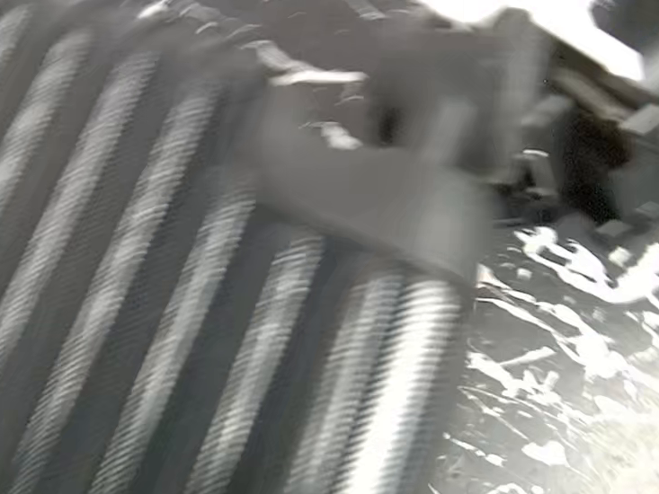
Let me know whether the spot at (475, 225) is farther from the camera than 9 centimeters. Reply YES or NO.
YES.
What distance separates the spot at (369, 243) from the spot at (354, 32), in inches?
11.6 inches or so.
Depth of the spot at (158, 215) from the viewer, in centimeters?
I'd estimate 15.1 centimeters.
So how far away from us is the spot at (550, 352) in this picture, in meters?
Its depth is about 0.352 meters.
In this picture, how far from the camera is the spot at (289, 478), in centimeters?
13.2 centimeters from the camera.
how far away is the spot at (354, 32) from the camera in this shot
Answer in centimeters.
Its depth is about 41.4 centimeters.
